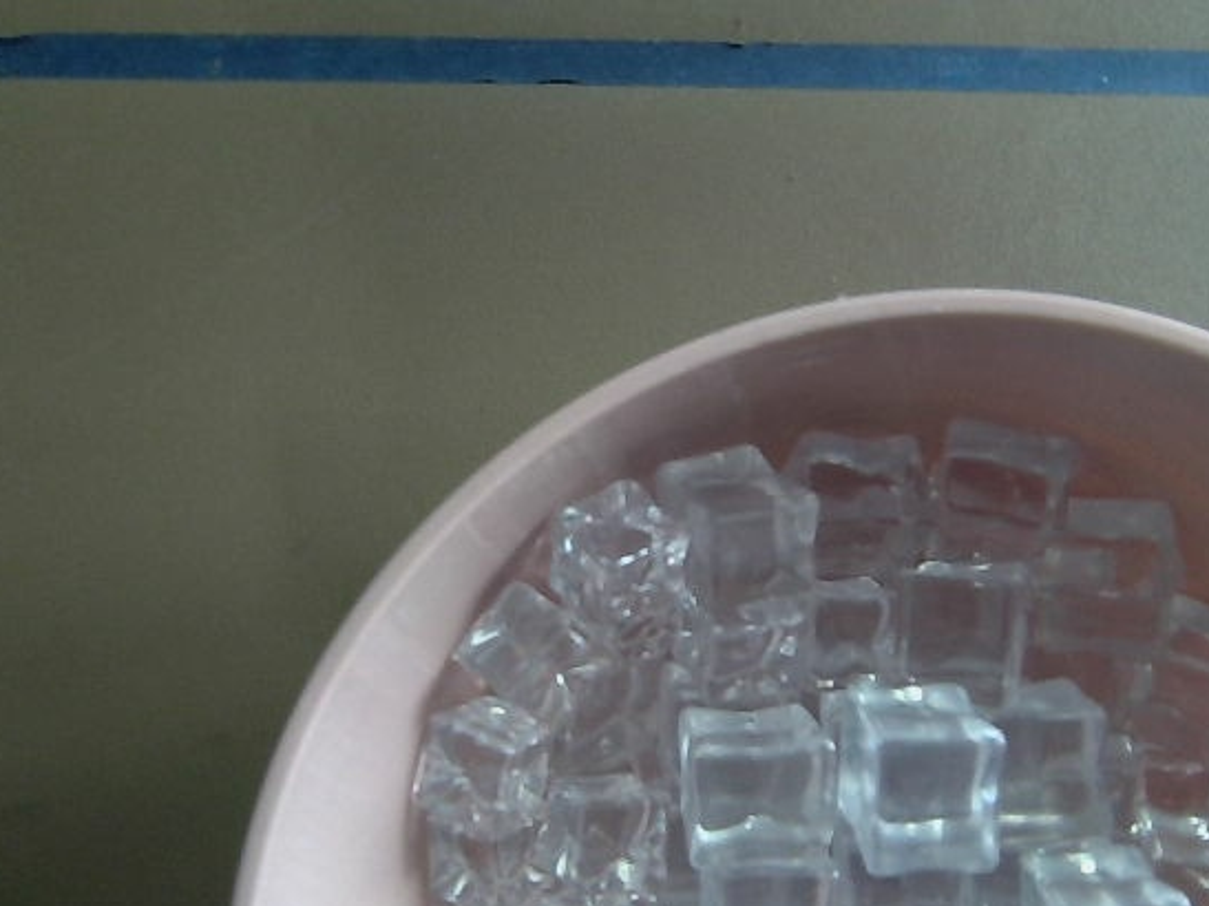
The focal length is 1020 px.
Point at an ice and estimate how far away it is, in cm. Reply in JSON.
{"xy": [918, 761], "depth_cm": 17.6}
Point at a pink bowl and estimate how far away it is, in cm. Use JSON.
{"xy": [1194, 420], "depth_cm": 15.8}
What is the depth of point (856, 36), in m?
0.234
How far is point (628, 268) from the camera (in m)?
0.235
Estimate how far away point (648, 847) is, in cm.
18.7
